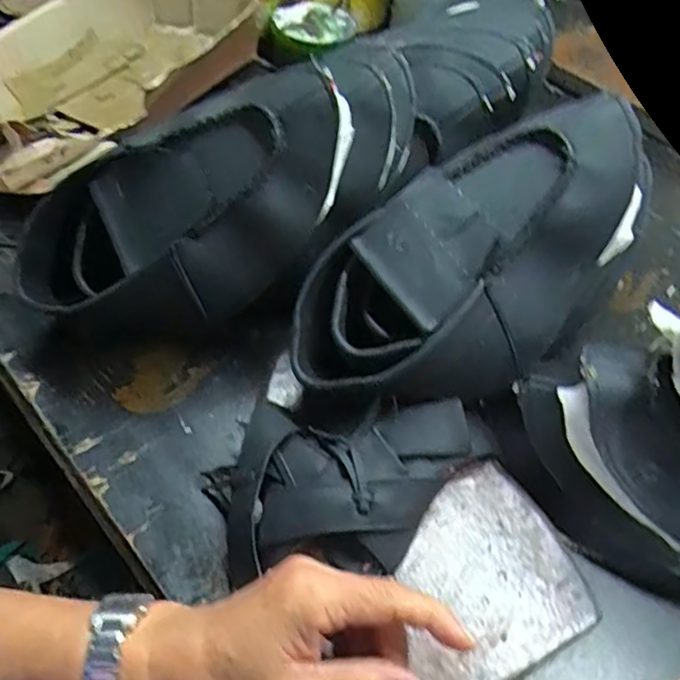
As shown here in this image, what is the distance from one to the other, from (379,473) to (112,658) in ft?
0.57

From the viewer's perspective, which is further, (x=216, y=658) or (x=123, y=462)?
(x=123, y=462)

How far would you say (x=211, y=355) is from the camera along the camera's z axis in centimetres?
50.0

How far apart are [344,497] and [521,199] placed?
215 millimetres

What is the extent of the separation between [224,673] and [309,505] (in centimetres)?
11.1

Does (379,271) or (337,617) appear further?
(379,271)

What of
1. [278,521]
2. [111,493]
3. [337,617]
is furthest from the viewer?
[111,493]

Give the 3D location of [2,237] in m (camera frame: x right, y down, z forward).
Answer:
(-0.307, -0.093, 0.583)

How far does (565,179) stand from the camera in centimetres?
39.4

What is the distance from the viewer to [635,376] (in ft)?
1.29

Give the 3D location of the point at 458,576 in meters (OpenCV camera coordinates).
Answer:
(0.074, 0.147, 0.397)

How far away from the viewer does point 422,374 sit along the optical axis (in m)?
0.40

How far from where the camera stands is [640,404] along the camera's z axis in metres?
0.39

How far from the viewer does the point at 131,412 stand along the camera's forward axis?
47.4cm

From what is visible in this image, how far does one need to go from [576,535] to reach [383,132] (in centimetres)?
31.2

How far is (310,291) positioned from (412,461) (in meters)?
0.13

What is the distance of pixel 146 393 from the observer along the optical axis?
482 mm

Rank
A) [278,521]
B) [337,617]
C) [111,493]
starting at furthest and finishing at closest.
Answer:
[111,493]
[278,521]
[337,617]

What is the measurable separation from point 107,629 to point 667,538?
330mm

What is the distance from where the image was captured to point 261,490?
0.40 metres

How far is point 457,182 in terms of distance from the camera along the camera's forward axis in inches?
16.51

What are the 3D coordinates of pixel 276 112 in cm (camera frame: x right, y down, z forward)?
(-4.2, -15.0, 42.2)

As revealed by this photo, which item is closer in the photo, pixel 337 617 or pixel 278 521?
pixel 337 617
